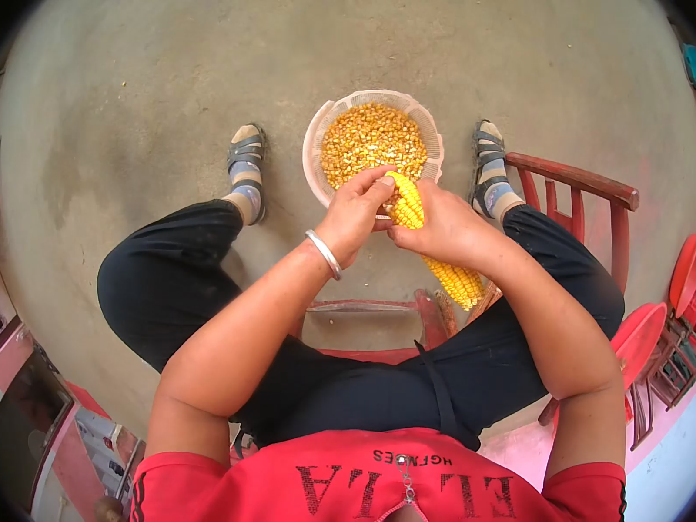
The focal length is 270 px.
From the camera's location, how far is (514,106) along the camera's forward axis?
50.5 cm

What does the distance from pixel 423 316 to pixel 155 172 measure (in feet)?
2.729

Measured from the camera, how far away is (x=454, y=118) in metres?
0.549

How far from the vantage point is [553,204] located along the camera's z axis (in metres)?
0.456

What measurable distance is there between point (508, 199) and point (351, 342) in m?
0.611

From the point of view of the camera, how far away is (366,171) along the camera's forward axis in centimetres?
31.1

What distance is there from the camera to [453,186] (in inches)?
24.05

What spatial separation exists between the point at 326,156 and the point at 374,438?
0.532 metres

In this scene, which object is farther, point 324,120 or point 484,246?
point 324,120

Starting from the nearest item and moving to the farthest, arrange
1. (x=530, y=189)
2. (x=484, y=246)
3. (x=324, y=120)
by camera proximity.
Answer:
(x=484, y=246) < (x=324, y=120) < (x=530, y=189)

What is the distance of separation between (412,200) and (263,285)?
186mm

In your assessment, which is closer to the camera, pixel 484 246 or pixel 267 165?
pixel 484 246

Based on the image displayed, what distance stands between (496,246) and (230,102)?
2.092ft

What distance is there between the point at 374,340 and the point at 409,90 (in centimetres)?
72.5

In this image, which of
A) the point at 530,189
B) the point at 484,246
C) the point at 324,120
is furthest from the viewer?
the point at 530,189

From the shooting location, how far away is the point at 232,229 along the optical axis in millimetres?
422

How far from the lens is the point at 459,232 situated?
24.1 centimetres

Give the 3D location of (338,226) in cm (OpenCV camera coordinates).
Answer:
(-1.0, -3.3, 25.7)

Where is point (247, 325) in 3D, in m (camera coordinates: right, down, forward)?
(-0.090, 0.057, 0.224)

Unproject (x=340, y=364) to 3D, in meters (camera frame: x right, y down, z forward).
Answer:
(-0.010, 0.142, 0.349)

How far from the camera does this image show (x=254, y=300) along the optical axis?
236 mm

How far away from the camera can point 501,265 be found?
218 millimetres
